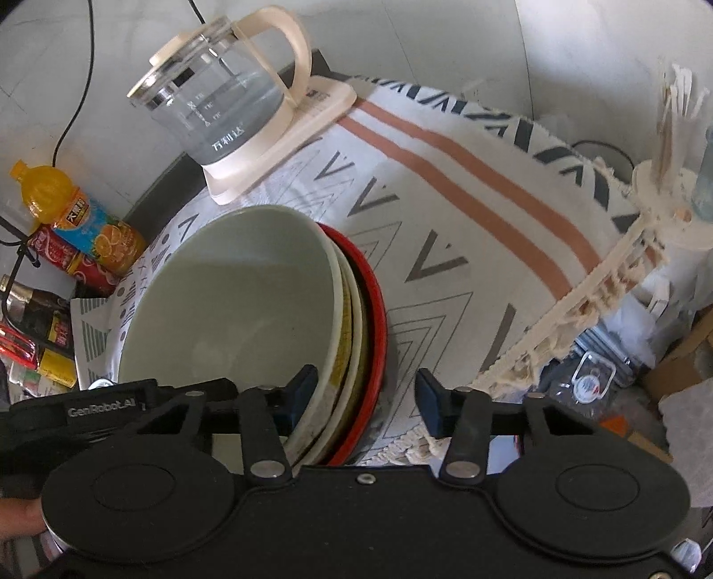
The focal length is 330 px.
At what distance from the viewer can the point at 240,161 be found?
356 millimetres

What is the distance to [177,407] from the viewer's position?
0.256 feet

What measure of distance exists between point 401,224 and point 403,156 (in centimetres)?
8.0

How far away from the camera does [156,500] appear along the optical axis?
0.041 meters

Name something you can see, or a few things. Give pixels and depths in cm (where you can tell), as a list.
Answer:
- glass kettle [223,112]
- green bowl [232,294]: 18.2 cm

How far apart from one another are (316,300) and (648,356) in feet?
2.280

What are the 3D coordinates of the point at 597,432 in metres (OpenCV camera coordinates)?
(0.056, 0.034, 0.061)

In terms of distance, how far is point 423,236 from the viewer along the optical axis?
0.247m

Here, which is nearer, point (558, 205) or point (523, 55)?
point (558, 205)

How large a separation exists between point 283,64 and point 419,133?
0.343 m

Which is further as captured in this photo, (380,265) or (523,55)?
(523,55)

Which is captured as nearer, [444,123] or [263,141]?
[444,123]

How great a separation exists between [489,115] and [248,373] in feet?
0.988

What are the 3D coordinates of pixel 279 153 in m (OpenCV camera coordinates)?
(-0.104, -0.167, 0.360)

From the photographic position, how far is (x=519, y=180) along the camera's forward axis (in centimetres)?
23.1

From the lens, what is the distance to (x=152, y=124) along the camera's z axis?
0.405 metres

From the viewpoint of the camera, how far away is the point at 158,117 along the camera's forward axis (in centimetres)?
29.1

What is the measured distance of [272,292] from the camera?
17.9 cm
